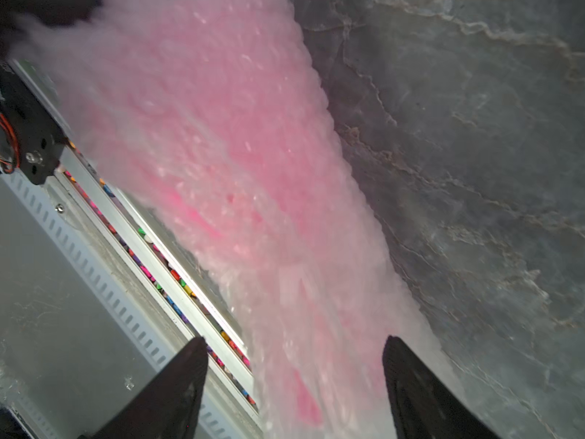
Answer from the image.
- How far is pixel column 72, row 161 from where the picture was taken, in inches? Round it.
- Around 9 in.
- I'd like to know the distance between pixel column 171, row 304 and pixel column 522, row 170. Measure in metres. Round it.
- Around 0.29 m.
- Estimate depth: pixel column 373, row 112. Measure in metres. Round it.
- Around 0.14 m.
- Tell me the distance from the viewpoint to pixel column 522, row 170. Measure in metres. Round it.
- Around 0.13 m.
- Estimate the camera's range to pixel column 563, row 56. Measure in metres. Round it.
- Around 0.11 m.
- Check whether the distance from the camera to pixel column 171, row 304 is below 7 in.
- No.
